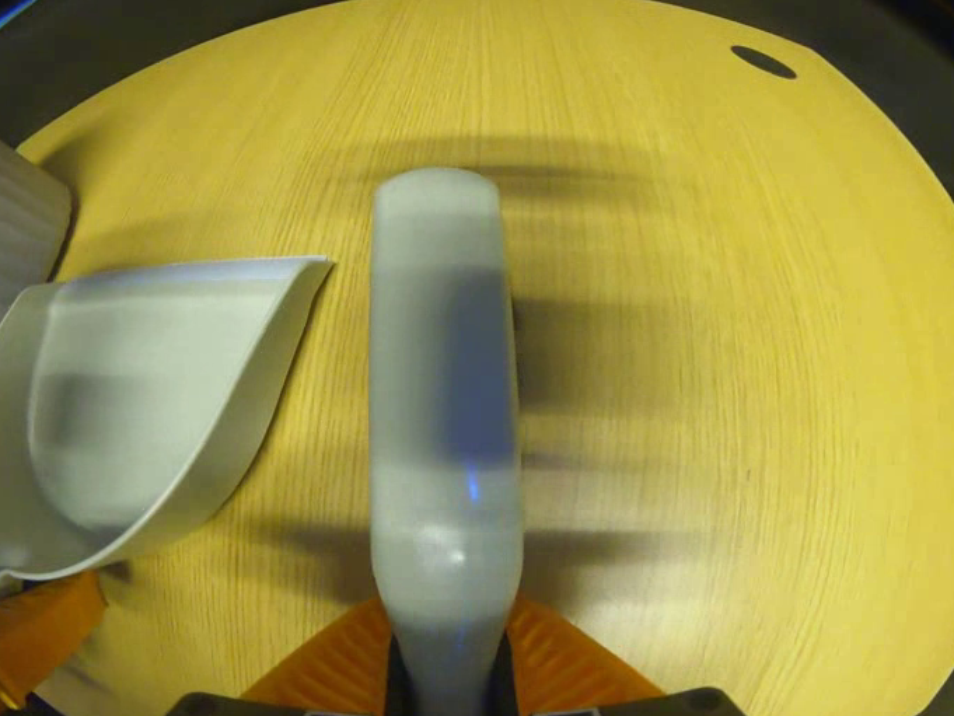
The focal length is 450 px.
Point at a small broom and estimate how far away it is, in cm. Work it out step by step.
Location: (441, 369)
Edge pixels: (371, 538), (523, 538)
Size in pixels = 523 - 371 = 152 px
Physical size ~ 3.6 cm
Distance from the camera = focal length * physical size / size in pixels = 450 * 3.6 / 152 = 10.7 cm
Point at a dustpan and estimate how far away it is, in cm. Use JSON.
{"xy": [140, 395], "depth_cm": 17.8}
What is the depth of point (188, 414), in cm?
17.3
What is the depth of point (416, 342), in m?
0.105
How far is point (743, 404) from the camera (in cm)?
14.3
